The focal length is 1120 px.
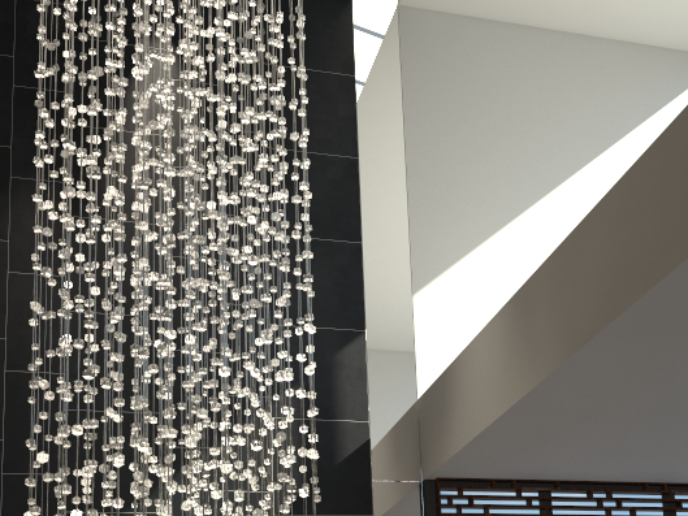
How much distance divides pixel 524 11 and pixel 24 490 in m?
4.39

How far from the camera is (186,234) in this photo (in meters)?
5.05

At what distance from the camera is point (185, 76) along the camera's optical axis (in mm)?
5374

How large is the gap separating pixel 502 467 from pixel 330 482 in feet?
3.20

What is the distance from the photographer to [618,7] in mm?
7717

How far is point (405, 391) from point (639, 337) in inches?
96.9

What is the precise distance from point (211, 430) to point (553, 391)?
7.08ft

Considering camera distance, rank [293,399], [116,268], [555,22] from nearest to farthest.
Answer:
[116,268]
[293,399]
[555,22]

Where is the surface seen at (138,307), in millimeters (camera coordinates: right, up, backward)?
(-888, -227, -5063)

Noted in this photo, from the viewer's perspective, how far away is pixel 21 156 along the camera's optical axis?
667 centimetres

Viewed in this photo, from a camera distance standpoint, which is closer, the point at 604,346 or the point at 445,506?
the point at 604,346

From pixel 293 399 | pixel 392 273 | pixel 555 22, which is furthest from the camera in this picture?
pixel 555 22

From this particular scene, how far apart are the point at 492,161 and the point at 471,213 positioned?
41cm

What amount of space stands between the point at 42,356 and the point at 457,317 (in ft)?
7.84

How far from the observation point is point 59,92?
689 cm

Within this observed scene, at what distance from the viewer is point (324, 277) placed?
6.79 meters

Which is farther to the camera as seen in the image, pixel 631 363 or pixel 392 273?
pixel 392 273

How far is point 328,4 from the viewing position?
7.58 m

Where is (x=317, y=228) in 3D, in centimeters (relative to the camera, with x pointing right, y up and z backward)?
(-15, 16, -691)

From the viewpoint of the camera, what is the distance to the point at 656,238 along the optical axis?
3897 mm

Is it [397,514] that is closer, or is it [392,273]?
[397,514]

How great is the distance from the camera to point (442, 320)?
22.5 ft

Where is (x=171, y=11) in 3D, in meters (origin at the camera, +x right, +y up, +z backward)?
(-0.74, 1.04, -5.39)
